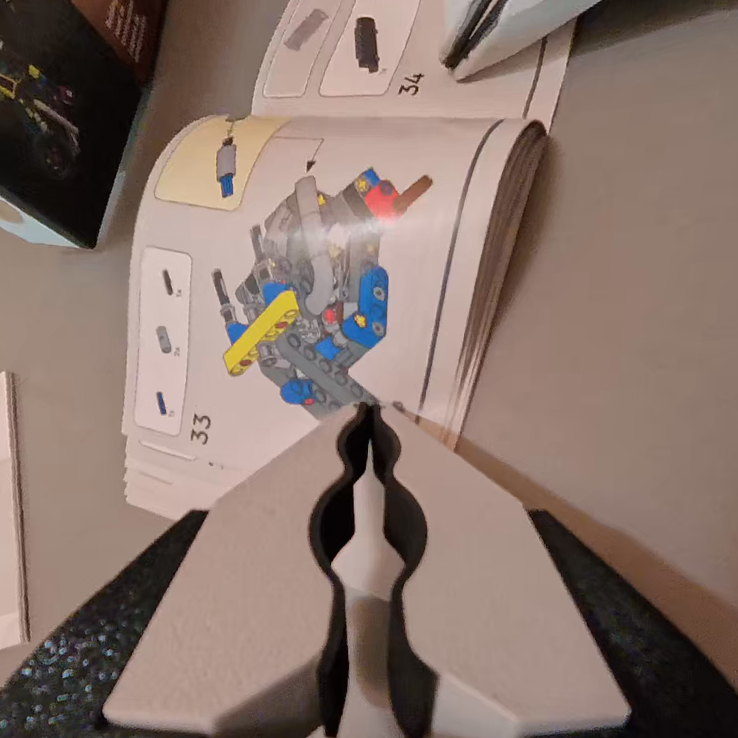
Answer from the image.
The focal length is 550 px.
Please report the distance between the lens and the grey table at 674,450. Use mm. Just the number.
126
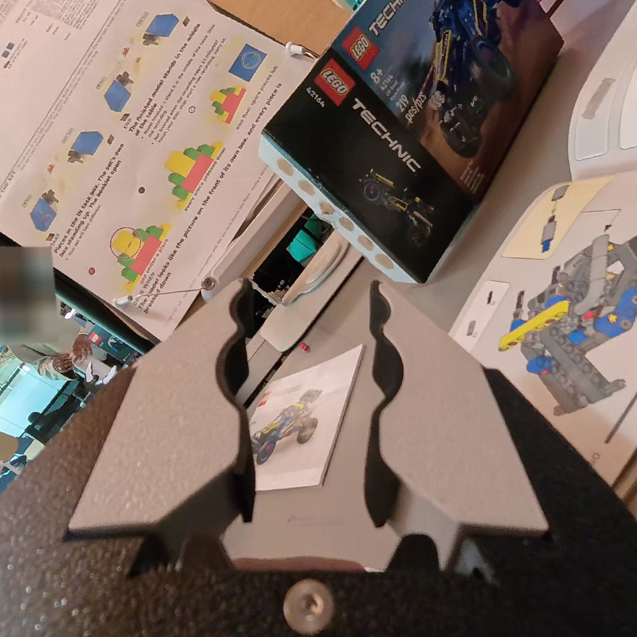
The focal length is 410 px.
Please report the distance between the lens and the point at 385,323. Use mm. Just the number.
110
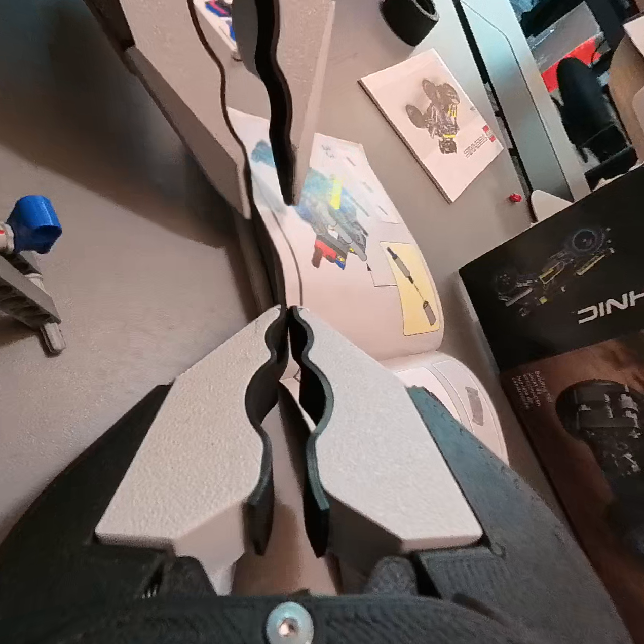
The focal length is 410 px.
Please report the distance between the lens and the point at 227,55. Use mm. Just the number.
217
